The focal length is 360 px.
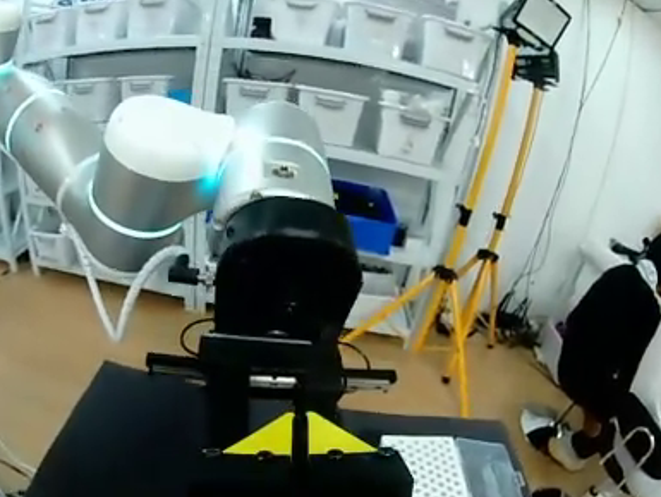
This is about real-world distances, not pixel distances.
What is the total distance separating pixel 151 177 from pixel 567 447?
1.887 m

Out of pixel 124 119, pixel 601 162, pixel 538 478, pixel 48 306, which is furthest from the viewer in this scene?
pixel 601 162

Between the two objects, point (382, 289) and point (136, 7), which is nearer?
point (136, 7)

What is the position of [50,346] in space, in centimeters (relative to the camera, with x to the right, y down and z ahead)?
(-134.7, 44.1, 131.9)

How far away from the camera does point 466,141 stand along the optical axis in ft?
5.505

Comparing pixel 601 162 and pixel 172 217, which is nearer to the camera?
pixel 172 217

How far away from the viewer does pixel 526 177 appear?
197.5 centimetres

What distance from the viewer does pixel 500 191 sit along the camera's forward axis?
2.000 metres

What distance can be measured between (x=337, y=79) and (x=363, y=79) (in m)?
0.132

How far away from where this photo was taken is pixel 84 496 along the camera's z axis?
27.9 centimetres

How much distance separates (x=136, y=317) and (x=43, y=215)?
1012mm

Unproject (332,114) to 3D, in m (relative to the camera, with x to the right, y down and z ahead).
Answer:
(0.013, -0.555, 1.430)

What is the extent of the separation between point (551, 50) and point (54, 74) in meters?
2.749

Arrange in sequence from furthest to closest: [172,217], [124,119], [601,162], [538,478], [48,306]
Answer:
[601,162], [48,306], [538,478], [172,217], [124,119]

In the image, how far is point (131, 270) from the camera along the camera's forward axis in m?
0.309

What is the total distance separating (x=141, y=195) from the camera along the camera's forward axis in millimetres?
258

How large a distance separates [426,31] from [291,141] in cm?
133.6

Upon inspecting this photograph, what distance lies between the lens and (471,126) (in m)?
1.641

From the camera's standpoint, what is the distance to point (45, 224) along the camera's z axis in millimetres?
1751

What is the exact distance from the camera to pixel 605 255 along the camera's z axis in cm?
165.5

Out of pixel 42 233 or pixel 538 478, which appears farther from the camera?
pixel 42 233

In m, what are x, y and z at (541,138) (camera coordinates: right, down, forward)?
(1.290, -0.695, 1.874)

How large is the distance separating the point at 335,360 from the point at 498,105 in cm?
144.2
